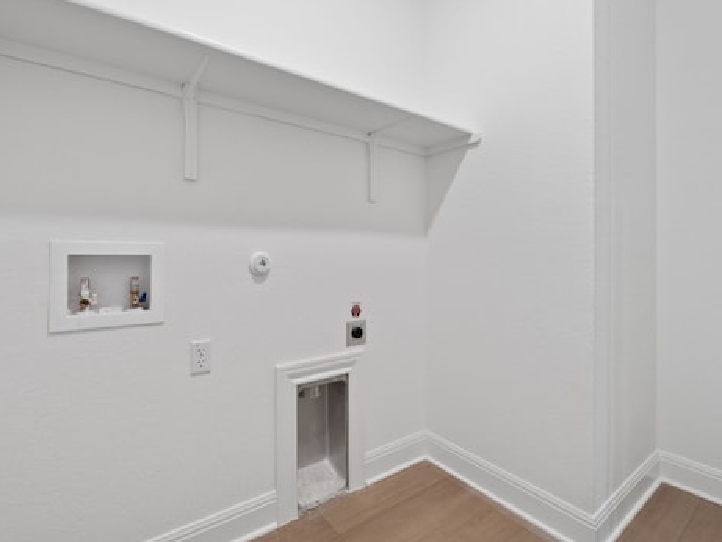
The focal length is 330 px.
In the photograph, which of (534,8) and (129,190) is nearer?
(129,190)

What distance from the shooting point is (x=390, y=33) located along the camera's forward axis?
198 centimetres

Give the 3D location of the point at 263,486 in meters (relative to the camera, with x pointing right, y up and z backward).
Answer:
(-0.45, -0.96, -1.45)

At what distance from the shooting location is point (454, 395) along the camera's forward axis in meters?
1.98

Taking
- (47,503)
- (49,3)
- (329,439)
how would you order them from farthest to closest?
1. (329,439)
2. (47,503)
3. (49,3)

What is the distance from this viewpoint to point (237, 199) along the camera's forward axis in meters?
1.37

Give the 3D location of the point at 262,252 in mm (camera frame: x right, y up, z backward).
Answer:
(-454, 83, -1437)

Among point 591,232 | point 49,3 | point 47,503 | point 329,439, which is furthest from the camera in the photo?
point 329,439

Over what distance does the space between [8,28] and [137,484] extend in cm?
155

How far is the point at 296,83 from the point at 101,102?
709 mm

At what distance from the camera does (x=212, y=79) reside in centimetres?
120

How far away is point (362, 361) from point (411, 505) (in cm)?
71

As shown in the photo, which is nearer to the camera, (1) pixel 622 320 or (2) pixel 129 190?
(2) pixel 129 190

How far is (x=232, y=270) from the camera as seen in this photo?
137cm

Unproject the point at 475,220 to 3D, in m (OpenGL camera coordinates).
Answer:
(0.59, 0.28, -1.87)

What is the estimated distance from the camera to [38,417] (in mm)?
963

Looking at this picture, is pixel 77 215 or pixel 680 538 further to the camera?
pixel 680 538

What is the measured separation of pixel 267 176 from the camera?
4.78 ft

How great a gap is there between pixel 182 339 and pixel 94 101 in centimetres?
92

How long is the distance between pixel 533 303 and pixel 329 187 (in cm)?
111

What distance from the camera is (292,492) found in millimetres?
1520

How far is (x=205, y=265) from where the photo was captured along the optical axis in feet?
4.25

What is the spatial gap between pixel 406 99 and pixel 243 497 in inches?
89.1
